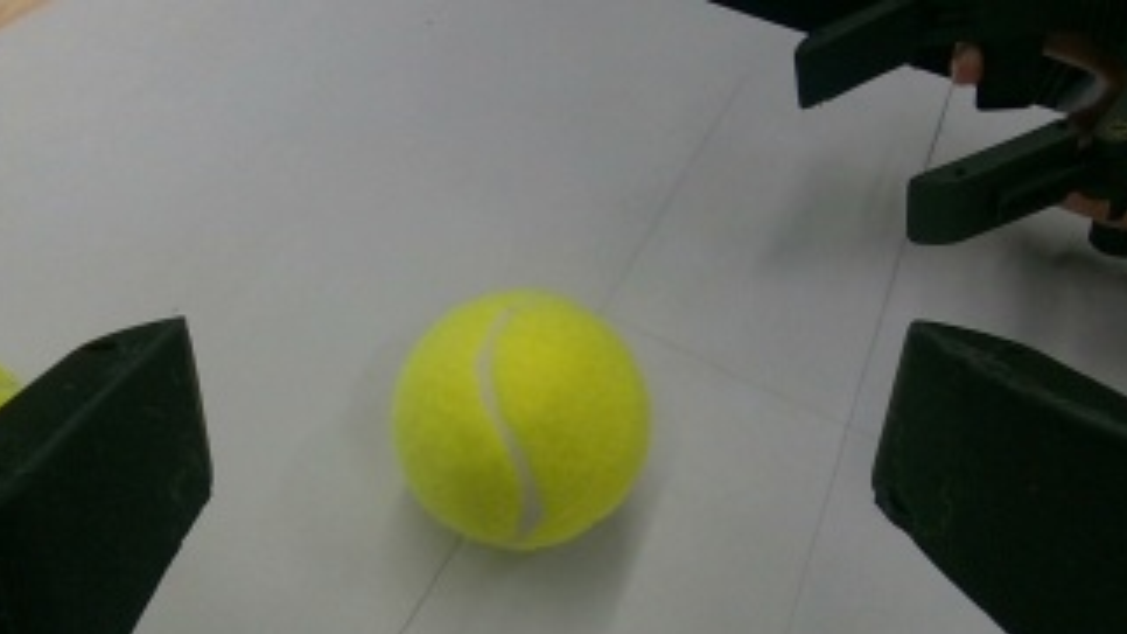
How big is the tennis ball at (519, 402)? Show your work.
Real size ≈ 6.2 cm
Edges: (519, 292), (519, 548)
Apparent size = 548 - 292 = 256 px
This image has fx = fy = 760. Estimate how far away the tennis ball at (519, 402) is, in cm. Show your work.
Depth = focal length × real size / apparent size = 760 × 6.2 / 256 = 18.4 cm
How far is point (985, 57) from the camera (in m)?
0.25
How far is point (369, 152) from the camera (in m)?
0.31
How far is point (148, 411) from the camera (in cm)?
8.2
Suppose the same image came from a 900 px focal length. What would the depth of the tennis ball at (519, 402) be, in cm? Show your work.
Depth = focal length × real size / apparent size = 900 × 6.2 / 256 = 21.8 cm
